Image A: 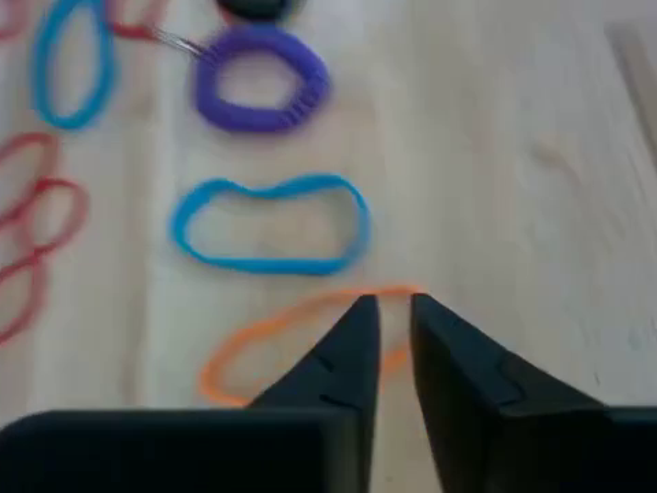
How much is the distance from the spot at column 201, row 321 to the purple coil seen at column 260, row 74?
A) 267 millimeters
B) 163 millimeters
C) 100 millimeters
C
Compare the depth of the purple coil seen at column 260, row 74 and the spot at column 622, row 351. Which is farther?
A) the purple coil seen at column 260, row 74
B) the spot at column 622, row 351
A
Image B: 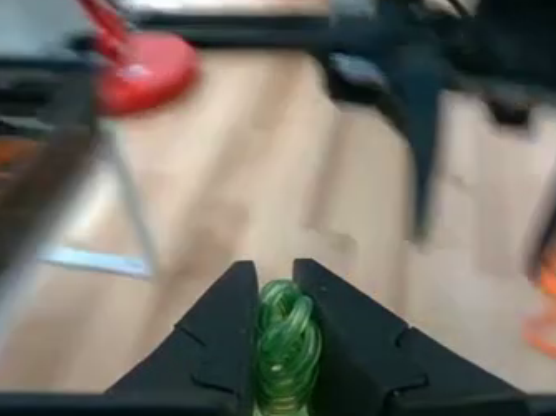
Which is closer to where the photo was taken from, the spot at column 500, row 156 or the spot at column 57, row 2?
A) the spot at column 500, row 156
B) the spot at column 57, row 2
A
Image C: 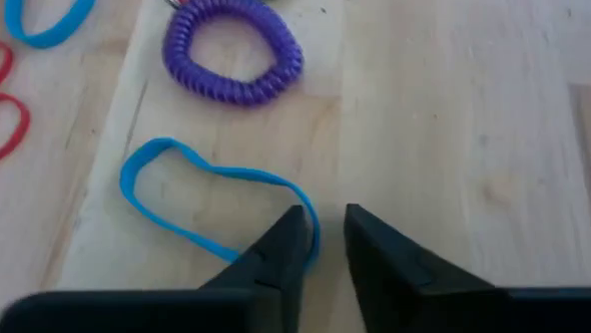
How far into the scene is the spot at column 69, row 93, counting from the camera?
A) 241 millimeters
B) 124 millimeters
B
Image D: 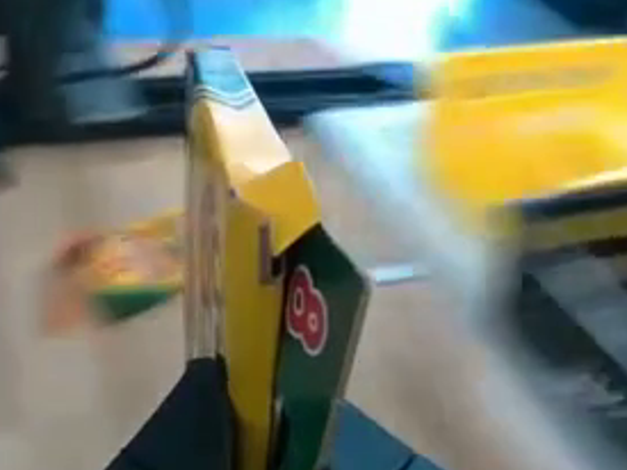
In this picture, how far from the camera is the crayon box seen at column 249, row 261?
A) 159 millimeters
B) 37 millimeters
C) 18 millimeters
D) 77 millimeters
D
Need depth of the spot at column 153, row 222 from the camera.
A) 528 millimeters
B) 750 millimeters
A
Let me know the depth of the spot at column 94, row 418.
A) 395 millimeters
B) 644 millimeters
A
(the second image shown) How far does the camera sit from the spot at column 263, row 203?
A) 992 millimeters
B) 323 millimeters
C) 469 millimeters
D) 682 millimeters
C
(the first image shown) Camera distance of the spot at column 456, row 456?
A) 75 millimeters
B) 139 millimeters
A
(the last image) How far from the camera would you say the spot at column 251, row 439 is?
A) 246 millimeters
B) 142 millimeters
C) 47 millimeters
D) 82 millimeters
D
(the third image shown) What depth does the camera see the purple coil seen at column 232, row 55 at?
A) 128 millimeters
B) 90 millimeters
A
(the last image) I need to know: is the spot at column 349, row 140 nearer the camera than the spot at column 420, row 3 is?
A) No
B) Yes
B
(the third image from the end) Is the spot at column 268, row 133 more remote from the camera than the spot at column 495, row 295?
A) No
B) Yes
B
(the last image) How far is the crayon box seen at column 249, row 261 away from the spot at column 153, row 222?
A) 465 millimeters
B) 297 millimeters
A
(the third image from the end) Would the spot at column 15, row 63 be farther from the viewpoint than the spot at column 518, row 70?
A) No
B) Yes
B
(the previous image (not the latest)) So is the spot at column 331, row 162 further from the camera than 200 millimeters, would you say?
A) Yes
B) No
B
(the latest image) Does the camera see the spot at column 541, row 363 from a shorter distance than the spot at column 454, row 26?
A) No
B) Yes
B
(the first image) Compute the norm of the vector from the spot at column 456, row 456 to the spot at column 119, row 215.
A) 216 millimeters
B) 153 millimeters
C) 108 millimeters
B
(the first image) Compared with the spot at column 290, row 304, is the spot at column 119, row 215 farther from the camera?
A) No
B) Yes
B
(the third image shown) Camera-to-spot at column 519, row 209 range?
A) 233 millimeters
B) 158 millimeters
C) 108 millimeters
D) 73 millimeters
C
